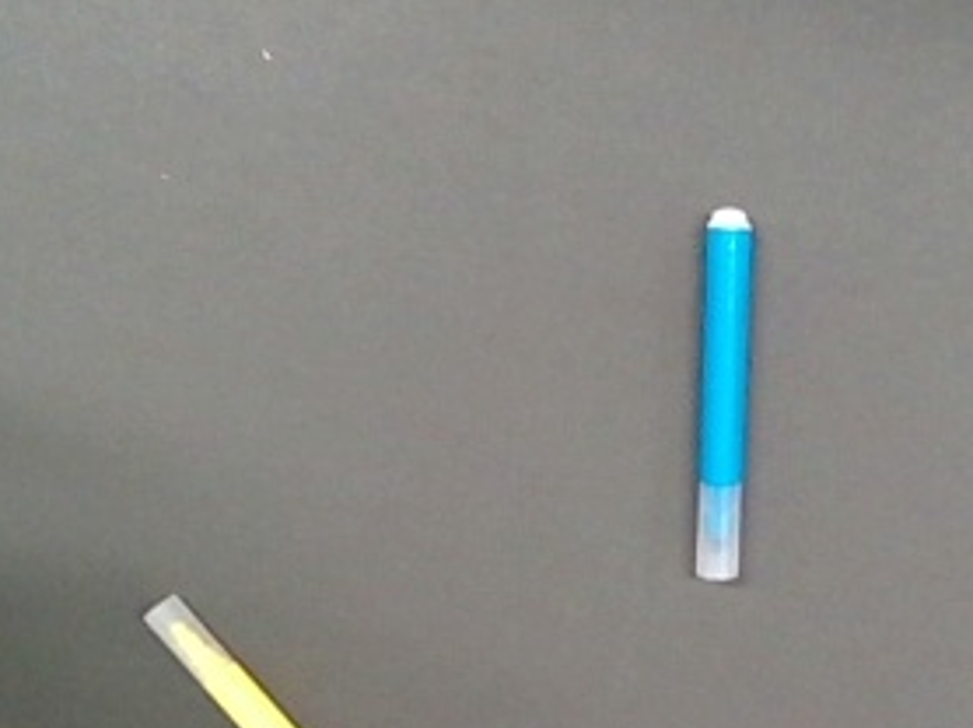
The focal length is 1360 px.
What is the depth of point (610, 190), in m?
0.491
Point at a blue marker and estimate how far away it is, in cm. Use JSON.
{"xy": [726, 327], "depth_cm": 48.8}
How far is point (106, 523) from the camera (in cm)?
52.4
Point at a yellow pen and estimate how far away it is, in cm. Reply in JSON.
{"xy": [197, 649], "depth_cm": 52.1}
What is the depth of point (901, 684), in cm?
51.7
